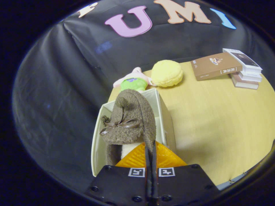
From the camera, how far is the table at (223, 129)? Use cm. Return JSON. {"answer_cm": 21.7}
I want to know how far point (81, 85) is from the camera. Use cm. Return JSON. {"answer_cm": 68.2}
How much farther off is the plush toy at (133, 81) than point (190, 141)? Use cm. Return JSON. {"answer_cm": 19.0}
